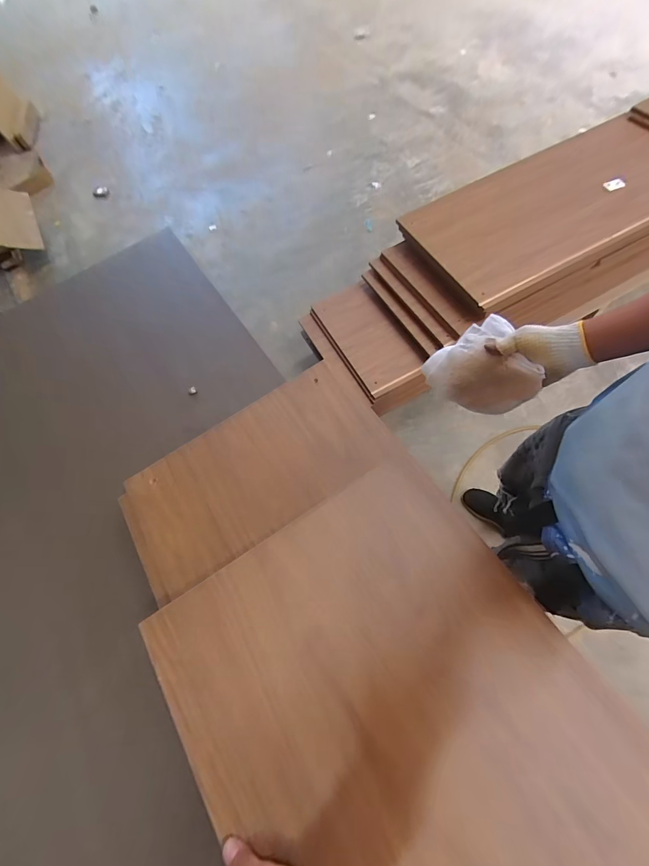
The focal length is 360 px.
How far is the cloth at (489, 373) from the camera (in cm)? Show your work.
Opposite edges: (430, 386), (514, 327)
Real size ≈ 17.3 cm
Size in the image = √((514 - 430)² + (386 - 327)²) = 103 px
Distance from the camera = focal length · real size / size in the image = 360 · 17.3 / 103 = 60.5 cm
